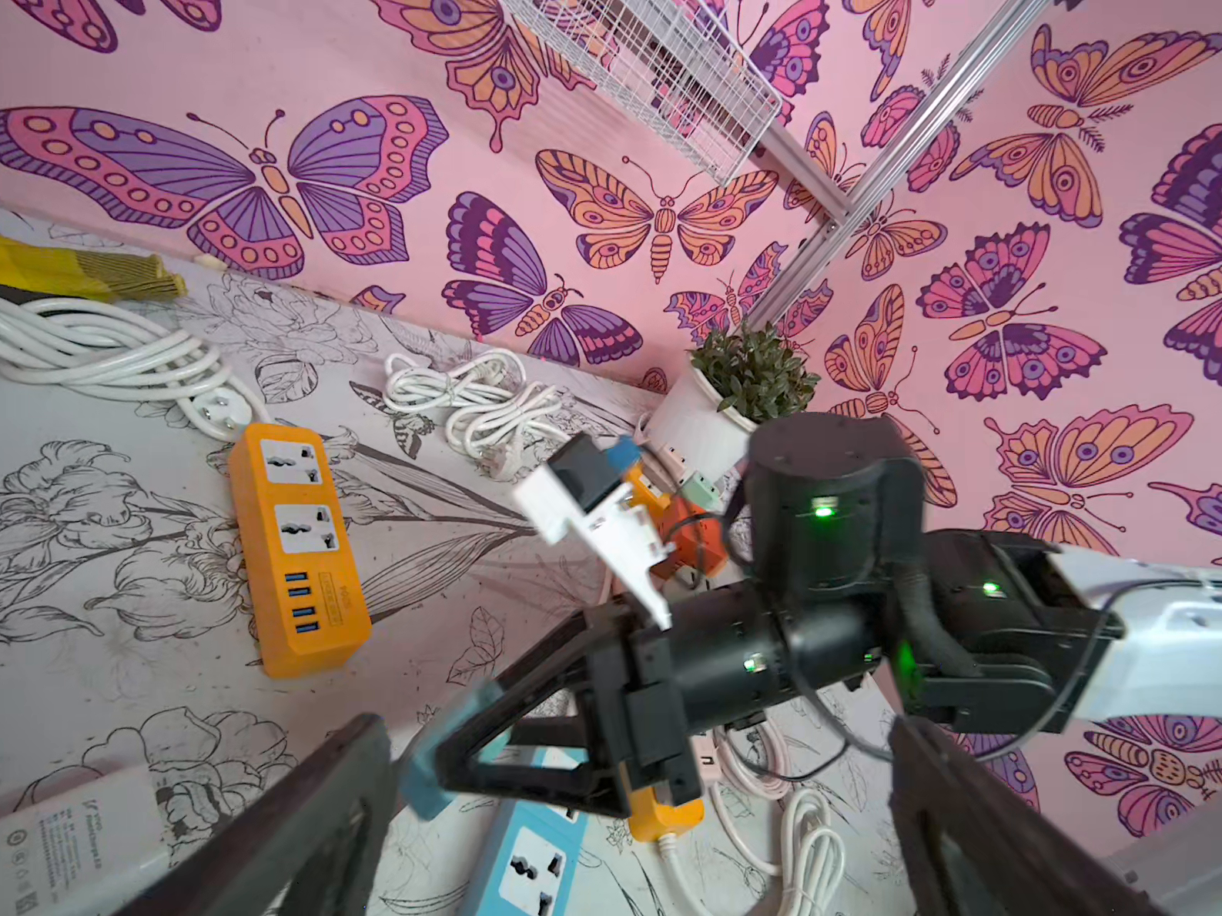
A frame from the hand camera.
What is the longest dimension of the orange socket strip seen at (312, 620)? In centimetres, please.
16.0 centimetres
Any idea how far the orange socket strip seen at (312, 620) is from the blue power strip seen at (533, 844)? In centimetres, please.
17.6 centimetres
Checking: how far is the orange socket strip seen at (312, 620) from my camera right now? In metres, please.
0.302 metres
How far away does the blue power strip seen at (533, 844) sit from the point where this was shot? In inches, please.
11.8 inches
